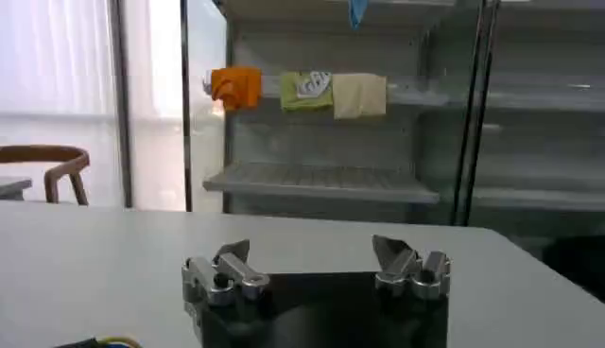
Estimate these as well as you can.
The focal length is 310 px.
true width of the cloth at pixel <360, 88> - 7.5 inches
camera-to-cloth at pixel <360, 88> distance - 44.1 inches
